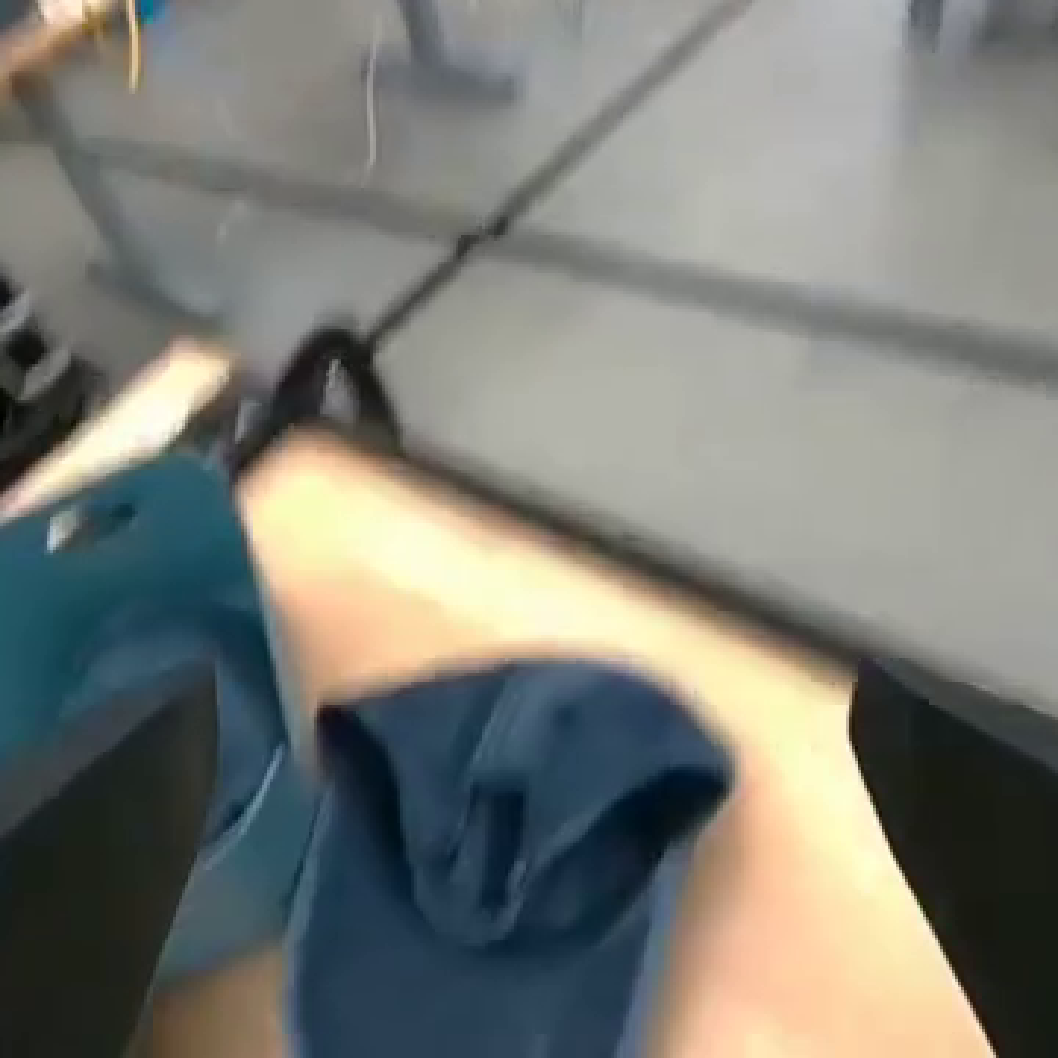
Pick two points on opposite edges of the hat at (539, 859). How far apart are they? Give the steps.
Real span ~ 16.6 cm
Edge pixels: (310, 859), (686, 859)
Span in pixels = 686 - 310 = 376 px
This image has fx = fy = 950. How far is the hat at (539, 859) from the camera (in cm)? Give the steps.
Depth = focal length * real span / span in pixels = 950 * 16.6 / 376 = 41.9 cm
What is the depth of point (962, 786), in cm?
8.6
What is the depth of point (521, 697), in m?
0.47
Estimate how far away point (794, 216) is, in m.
2.08
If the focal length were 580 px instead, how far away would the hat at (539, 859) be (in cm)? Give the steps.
Depth = focal length * real span / span in pixels = 580 * 16.6 / 376 = 25.6 cm
